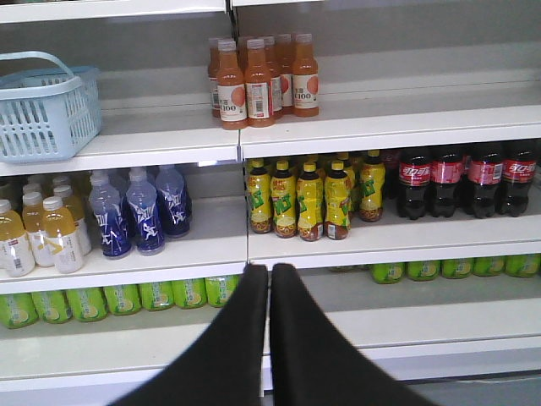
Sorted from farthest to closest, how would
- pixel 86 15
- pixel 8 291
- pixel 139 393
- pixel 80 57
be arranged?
pixel 80 57 > pixel 8 291 > pixel 86 15 > pixel 139 393

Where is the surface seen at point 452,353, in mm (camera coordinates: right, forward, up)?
(462, 1079, -419)

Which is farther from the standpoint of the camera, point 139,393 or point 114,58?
point 114,58

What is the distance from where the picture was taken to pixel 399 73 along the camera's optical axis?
1200mm

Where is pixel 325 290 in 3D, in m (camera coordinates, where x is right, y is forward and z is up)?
(0.165, 1.278, -0.308)

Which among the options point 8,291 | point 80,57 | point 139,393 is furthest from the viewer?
point 80,57

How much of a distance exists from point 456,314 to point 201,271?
71.0cm

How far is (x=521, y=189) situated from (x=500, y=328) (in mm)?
372

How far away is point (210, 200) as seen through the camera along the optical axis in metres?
1.320

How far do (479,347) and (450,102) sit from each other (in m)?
0.637

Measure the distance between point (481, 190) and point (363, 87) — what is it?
0.425 meters

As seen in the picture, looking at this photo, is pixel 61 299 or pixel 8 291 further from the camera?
pixel 61 299

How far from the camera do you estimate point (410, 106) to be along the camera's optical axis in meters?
1.096

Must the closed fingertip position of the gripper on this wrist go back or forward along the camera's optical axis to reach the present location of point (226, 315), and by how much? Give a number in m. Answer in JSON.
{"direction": "back", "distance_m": 0.032}

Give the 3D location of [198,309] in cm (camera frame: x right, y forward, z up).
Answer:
(-21.7, 124.2, -35.5)

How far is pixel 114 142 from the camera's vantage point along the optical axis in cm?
95.6

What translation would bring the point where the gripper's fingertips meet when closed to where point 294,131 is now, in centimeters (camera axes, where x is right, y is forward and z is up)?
(5.3, 83.7, 16.3)

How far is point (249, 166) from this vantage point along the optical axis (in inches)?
42.35

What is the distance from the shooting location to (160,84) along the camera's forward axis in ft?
3.848

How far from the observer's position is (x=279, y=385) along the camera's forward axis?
0.090m

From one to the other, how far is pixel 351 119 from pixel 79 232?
28.15 inches

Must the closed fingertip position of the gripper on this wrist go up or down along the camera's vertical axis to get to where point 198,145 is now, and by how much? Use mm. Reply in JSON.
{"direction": "up", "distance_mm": 125}

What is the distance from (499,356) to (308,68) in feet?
2.974

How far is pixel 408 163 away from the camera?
1.091 metres

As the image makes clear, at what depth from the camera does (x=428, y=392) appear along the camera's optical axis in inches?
44.28

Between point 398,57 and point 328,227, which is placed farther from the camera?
point 398,57

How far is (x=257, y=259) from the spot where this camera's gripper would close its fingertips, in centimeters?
91.6
